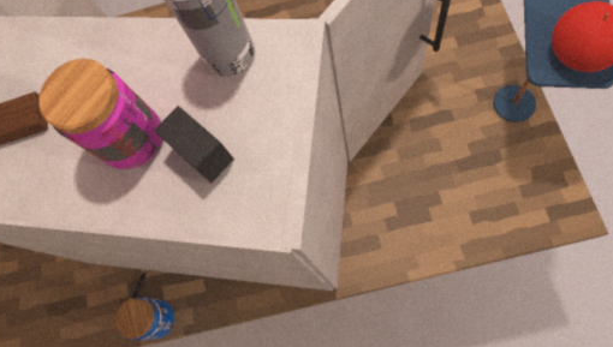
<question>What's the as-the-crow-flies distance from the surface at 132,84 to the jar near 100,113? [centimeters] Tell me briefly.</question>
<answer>Estimated: 13.5 centimetres.</answer>
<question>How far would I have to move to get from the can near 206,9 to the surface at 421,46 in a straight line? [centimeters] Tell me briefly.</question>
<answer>~53.8 centimetres</answer>
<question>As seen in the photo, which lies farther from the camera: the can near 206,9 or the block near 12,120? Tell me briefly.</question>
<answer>The block is deeper.</answer>
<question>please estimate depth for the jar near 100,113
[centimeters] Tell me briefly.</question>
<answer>It's 39.1 centimetres away.</answer>
